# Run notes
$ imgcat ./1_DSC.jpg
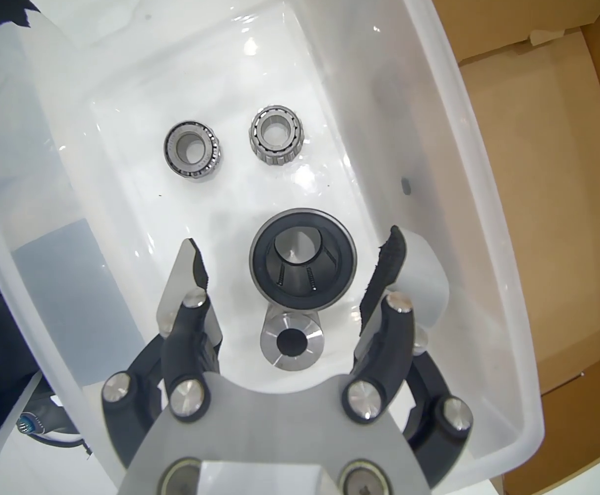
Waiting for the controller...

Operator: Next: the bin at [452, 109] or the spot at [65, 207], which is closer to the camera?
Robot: the bin at [452, 109]
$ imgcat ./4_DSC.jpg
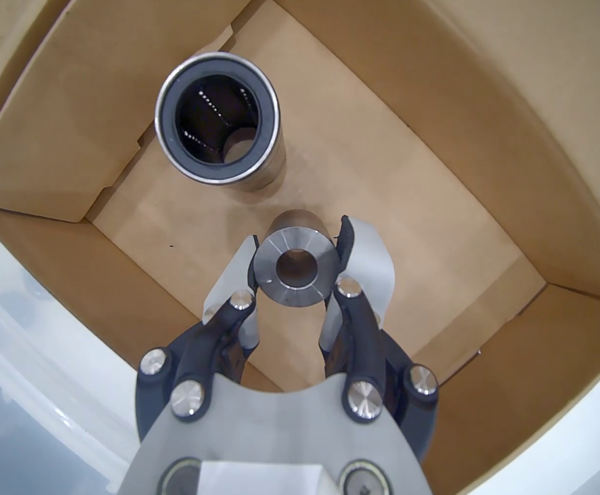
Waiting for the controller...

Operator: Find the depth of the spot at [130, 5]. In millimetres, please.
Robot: 92mm
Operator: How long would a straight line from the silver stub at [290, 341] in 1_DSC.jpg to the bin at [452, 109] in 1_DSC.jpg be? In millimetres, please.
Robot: 131mm
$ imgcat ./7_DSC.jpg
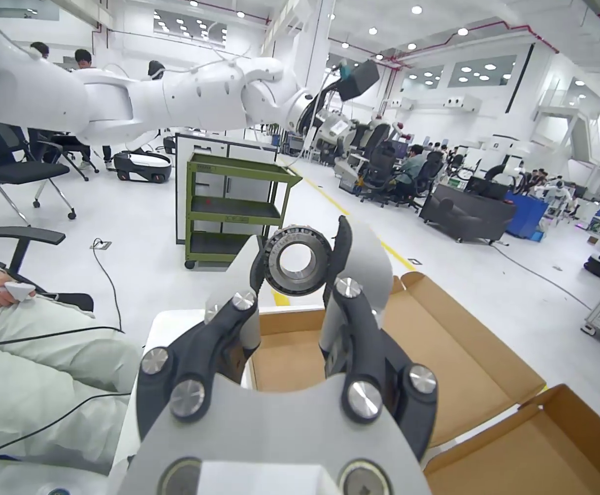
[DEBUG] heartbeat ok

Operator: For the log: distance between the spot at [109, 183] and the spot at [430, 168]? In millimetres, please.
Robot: 4631mm
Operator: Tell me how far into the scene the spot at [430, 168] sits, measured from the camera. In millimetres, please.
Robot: 3787mm
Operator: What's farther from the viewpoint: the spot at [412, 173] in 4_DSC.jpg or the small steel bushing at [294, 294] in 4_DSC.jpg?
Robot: the spot at [412, 173] in 4_DSC.jpg
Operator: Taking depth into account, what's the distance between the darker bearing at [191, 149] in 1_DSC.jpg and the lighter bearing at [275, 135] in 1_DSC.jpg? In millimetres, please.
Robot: 59mm
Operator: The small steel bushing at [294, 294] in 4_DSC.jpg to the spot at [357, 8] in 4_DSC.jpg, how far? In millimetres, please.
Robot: 133mm
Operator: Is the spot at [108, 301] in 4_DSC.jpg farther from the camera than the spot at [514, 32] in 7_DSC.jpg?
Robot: no
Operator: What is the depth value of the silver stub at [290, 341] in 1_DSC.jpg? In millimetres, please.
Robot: 138mm
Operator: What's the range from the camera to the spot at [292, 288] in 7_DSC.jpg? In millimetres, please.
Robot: 124mm
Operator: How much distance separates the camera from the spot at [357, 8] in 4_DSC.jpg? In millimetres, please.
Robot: 97mm
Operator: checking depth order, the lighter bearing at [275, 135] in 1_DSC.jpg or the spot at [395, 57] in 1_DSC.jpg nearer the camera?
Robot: the spot at [395, 57] in 1_DSC.jpg
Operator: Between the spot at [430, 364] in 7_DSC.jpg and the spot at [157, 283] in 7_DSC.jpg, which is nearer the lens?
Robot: the spot at [430, 364] in 7_DSC.jpg
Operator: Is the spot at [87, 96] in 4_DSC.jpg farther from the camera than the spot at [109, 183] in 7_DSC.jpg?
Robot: no
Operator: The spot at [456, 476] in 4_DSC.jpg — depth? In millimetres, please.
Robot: 135mm
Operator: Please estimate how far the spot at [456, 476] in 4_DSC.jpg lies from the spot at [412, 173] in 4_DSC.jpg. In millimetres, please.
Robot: 186mm
